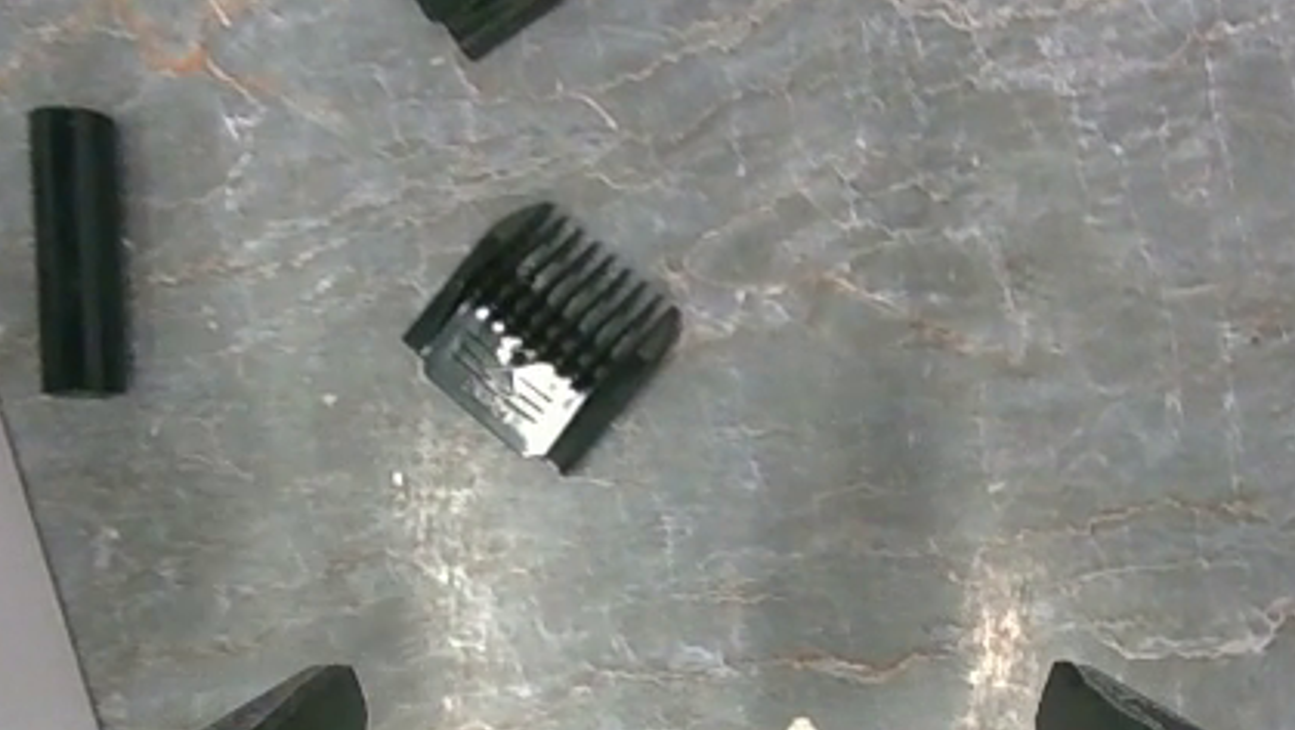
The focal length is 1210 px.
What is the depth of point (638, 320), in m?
0.276
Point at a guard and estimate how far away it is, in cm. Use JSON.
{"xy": [542, 332], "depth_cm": 27.3}
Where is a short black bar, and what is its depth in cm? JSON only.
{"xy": [78, 245], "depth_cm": 27.8}
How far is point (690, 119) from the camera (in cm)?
27.7
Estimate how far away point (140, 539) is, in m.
0.293
